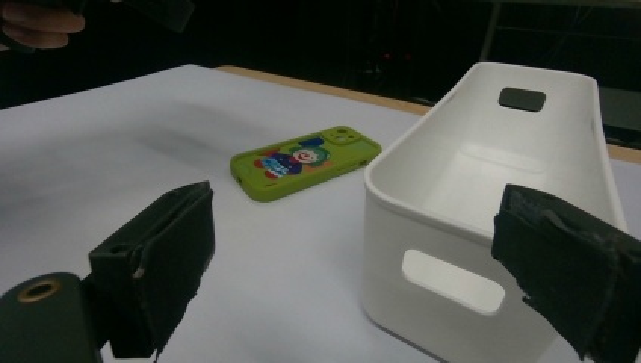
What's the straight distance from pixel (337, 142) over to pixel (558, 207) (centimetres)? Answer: 29.1 centimetres
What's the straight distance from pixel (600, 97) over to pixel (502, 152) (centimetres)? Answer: 149.1 centimetres
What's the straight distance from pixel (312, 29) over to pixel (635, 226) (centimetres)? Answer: 159.0 centimetres
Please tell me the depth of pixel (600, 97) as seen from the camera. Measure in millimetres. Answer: 1397 millimetres
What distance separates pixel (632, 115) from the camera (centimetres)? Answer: 137.2 centimetres
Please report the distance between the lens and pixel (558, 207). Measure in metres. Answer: 0.074 metres
